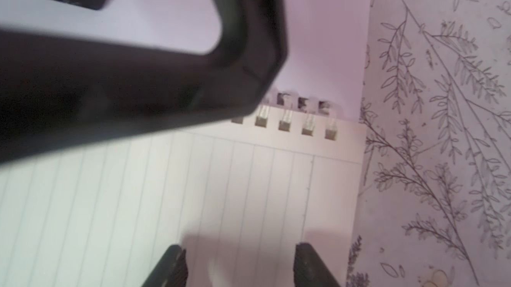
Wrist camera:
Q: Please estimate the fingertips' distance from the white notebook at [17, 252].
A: 8.1 cm.
